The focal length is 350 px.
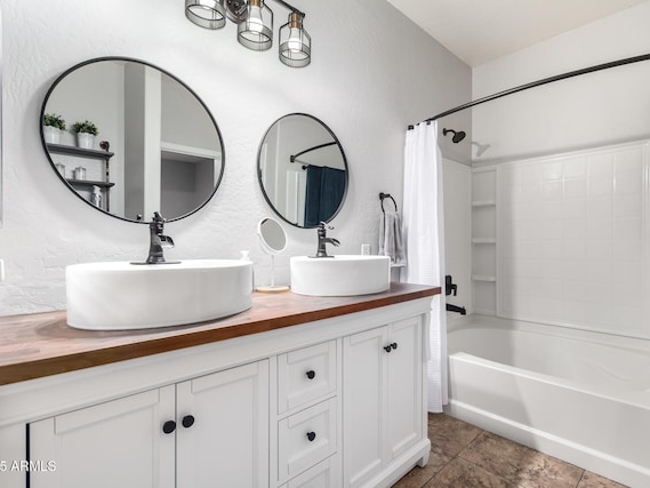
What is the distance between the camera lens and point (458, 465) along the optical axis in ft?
5.83

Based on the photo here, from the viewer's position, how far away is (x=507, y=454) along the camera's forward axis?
72.8 inches

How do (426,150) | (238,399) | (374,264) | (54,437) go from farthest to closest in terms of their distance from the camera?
1. (426,150)
2. (374,264)
3. (238,399)
4. (54,437)

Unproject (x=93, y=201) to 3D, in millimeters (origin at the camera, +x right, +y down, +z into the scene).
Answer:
(-800, -146, 1261)

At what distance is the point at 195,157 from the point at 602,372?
9.30 feet

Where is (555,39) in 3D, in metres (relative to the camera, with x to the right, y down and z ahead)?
(1.82, -1.61, 2.71)

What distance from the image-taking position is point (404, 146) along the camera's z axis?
2.48m

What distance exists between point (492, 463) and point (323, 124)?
79.4 inches

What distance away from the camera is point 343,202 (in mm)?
2104

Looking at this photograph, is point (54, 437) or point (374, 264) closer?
point (54, 437)

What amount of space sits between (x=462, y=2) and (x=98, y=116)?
2331 mm

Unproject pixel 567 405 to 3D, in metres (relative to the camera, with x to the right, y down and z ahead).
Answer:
(1.25, 0.83, 1.77)

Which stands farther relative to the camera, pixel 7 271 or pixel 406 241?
pixel 406 241

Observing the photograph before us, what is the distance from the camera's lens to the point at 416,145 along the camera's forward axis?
93.3 inches

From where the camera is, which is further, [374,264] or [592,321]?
[592,321]

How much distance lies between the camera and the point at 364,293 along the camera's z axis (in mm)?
1516

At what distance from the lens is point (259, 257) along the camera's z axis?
170 centimetres

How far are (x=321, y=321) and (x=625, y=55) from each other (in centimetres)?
290

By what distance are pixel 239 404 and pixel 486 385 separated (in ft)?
5.42

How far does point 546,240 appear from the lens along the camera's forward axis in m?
2.75

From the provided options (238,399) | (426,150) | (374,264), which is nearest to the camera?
(238,399)

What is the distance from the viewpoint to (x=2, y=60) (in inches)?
43.6

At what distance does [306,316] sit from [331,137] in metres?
1.23
